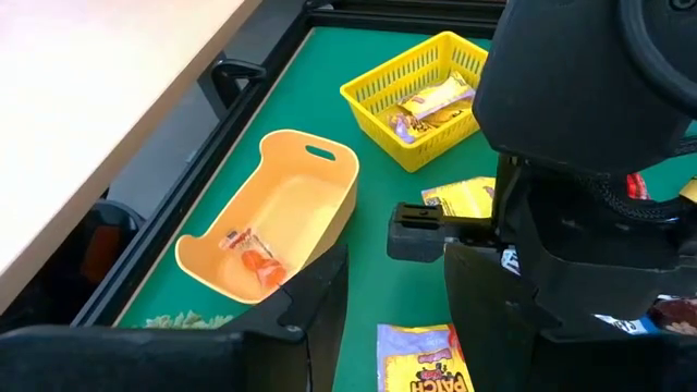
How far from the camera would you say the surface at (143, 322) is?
30.7 centimeters
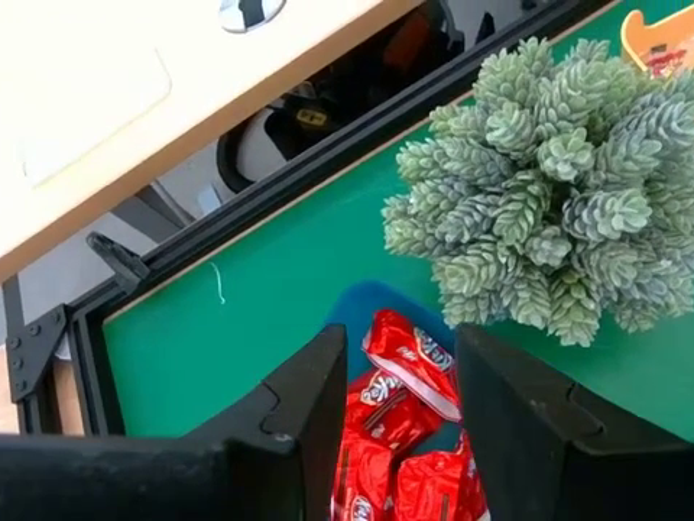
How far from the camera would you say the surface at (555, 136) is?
18.3 centimeters
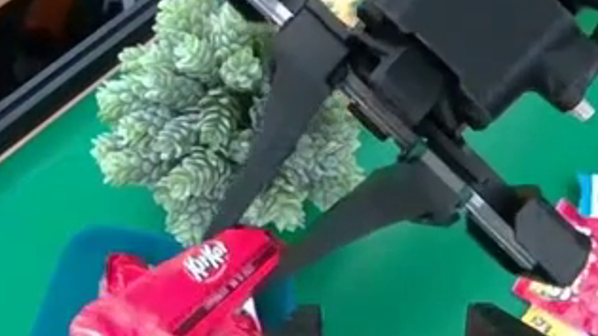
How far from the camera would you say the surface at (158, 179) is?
31.8 centimeters
